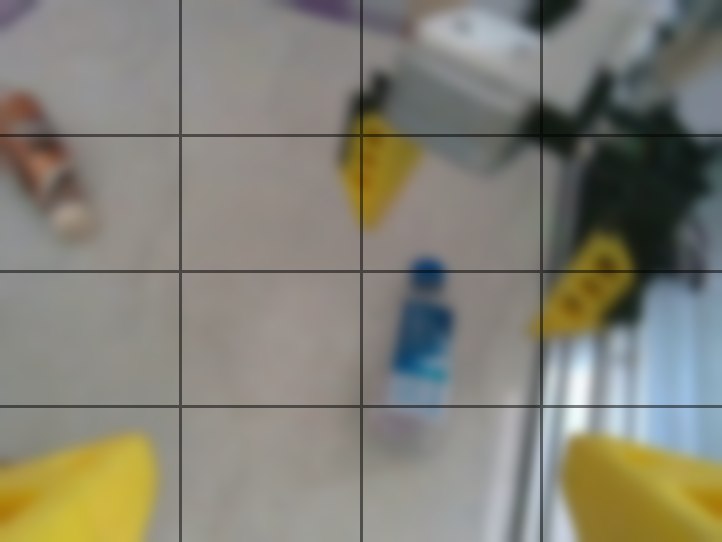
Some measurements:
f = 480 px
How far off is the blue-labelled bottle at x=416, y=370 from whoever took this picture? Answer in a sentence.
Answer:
The camera is 34.7 cm from the blue-labelled bottle at x=416, y=370.
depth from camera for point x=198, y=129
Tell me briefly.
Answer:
Estimated at 53.1 cm.
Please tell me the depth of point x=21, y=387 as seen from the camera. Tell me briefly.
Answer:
Estimated at 36.7 cm.
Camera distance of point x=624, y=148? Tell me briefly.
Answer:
17.1 cm or so.
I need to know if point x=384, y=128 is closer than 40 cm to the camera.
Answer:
Yes
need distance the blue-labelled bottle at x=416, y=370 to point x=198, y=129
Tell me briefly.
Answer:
36.9 cm
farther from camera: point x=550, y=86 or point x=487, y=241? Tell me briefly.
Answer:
Point x=487, y=241.
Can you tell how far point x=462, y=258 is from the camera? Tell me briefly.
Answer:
47.2 cm.
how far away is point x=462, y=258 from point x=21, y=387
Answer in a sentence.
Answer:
They're about 39.7 cm apart.
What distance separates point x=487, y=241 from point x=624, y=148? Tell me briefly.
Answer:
Straight line: 31.7 cm.
